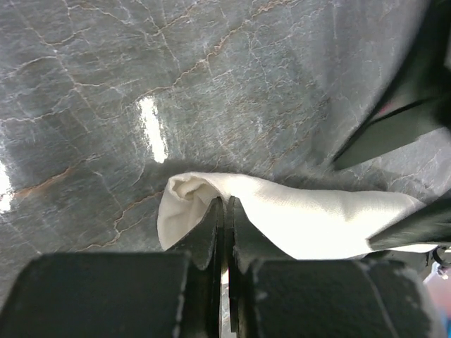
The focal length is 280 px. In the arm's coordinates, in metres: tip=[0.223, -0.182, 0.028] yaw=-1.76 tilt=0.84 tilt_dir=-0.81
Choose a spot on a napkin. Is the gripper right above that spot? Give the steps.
Napkin: at (317, 218)
Going straight down, the gripper lands at: (206, 194)
Gap right in the image ~ 0.074 m
Gap up in the image ~ -0.025 m
Image right, in the arm's axes = (cos(yaw), sin(yaw)) = (cos(-1.76), sin(-1.76)) = (-0.188, -0.982)
Image up, in the arm's axes = (-sin(yaw), cos(yaw)) = (0.982, -0.188)
Move = gap right * image right + gap up * image up = 0.074 * (-0.188, -0.982) + (-0.025) * (0.982, -0.188) = (-0.038, -0.068) m
New position = tip + move = (0.223, -0.182) + (-0.038, -0.068) = (0.185, -0.250) m
Distance to move = sqrt((-0.038)**2 + (-0.068)**2) = 0.078 m
Lined up (within 0.02 m)? 0.078 >= 0.02, so no
